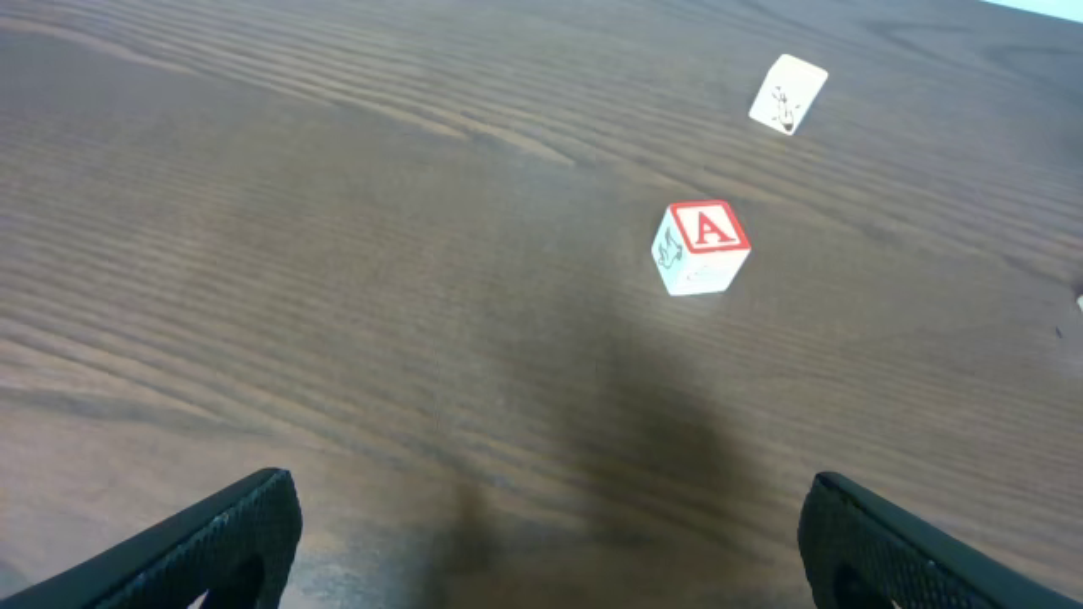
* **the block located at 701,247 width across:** 43 millimetres.
